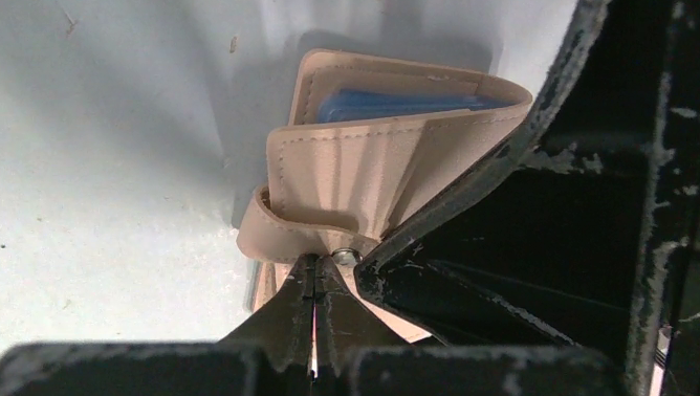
Range to point x=542, y=74?
1: 63.0 cm
2: 39.6 cm
3: 15.7 cm
4: 24.9 cm
=> 3
Depth estimate for point x=43, y=206, please.
1: 11.6 cm
2: 16.7 cm
=> 1
What's the distance from my viewpoint to point x=41, y=118?
1: 48.5 cm
2: 22.4 cm
3: 105.0 cm
4: 10.4 cm
=> 4
